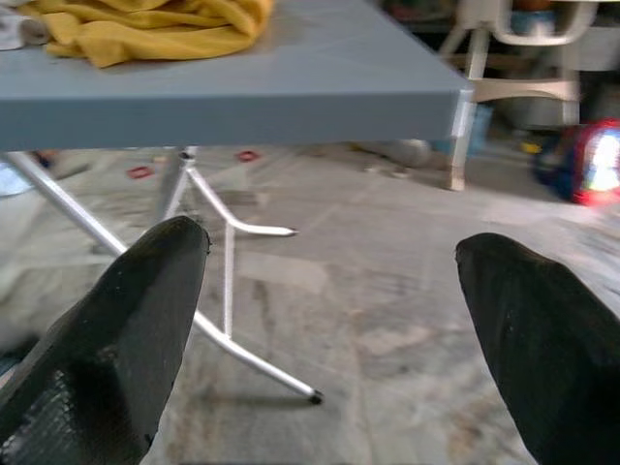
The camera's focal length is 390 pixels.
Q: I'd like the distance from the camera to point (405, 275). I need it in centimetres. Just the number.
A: 113.2
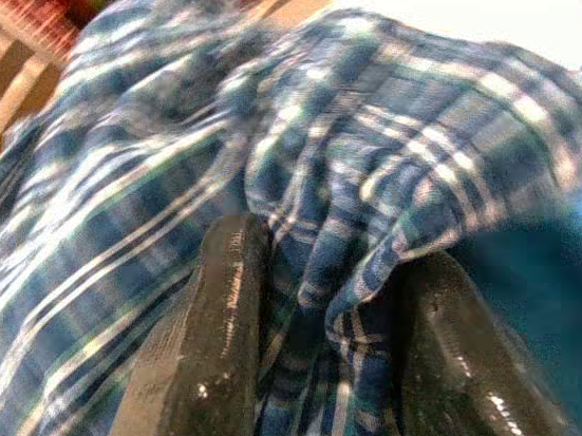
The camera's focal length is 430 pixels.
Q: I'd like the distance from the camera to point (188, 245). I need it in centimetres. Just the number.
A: 10.1
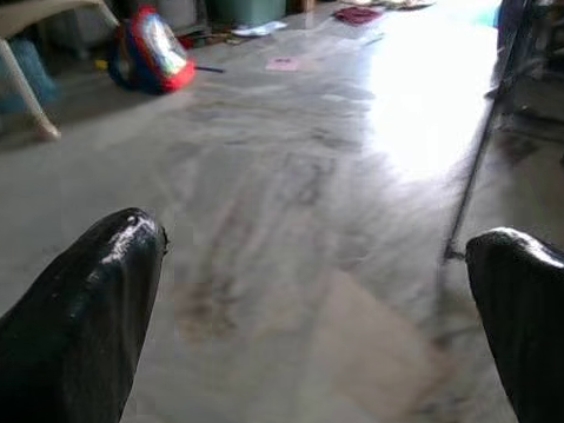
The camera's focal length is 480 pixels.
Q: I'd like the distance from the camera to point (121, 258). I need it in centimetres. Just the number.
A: 7.9
